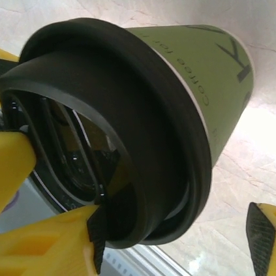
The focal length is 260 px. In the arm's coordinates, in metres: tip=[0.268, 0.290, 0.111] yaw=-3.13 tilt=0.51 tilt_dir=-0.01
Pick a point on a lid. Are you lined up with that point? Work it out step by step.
Lid: pixel (130, 126)
Spot straight below the gripper: (177, 216)
Gap right in the picture ≈ -0.005 m
Gap up in the picture ≈ 0.042 m
Picture right, in the arm's axes = (cos(yaw), sin(yaw)) = (cos(-3.13), sin(-3.13)) = (-1.000, -0.012)
Picture up, in the arm's axes = (-sin(yaw), cos(yaw)) = (0.012, -1.000)
Move = gap right × picture right + gap up × picture up = -0.005 × (-1.000, -0.012) + 0.042 × (0.012, -1.000) = (0.006, -0.042) m
Goal = tip + move = (0.268, 0.290) + (0.006, -0.042) = (0.274, 0.248) m
Distance to move = √(0.006² + (-0.042)²) = 0.042 m
Lined up (within 0.02 m)? 0.042 ≥ 0.02, so no
